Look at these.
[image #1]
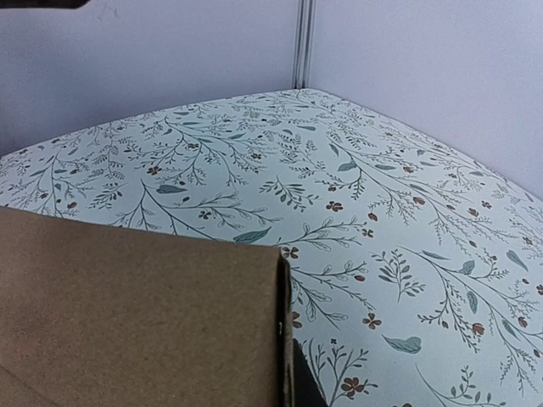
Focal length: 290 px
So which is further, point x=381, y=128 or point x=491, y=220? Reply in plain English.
Ranking point x=381, y=128 and point x=491, y=220 by depth, the farther comes out as point x=381, y=128.
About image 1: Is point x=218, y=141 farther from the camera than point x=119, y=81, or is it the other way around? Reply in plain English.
Of the two, point x=218, y=141 and point x=119, y=81, the farther is point x=119, y=81.
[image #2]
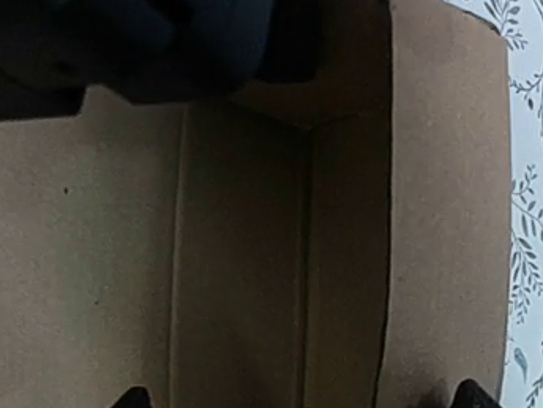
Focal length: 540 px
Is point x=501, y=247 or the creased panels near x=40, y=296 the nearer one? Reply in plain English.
Of the two, point x=501, y=247 and the creased panels near x=40, y=296, the one nearest the camera is point x=501, y=247.
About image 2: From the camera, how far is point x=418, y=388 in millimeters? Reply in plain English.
Seen from the camera, point x=418, y=388 lies at a depth of 101 millimeters.
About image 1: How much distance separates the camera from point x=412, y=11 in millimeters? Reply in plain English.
Point x=412, y=11 has a depth from the camera of 417 millimeters.
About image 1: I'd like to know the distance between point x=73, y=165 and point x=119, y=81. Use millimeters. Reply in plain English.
distance from point x=73, y=165 to point x=119, y=81 is roughly 231 millimeters
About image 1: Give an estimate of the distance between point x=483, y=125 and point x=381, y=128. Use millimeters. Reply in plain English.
Measured point to point, point x=483, y=125 and point x=381, y=128 are 187 millimeters apart.
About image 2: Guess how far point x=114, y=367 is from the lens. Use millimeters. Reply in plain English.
From the look of it, point x=114, y=367 is 181 millimeters from the camera.
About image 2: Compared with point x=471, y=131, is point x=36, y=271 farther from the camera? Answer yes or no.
Yes
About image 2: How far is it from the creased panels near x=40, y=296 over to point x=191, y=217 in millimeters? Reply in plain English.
The Euclidean distance from the creased panels near x=40, y=296 to point x=191, y=217 measures 61 millimeters.
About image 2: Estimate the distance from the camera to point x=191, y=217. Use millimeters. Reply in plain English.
Point x=191, y=217 sits 194 millimeters from the camera.
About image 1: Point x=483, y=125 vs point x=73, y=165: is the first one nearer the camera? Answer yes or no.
No
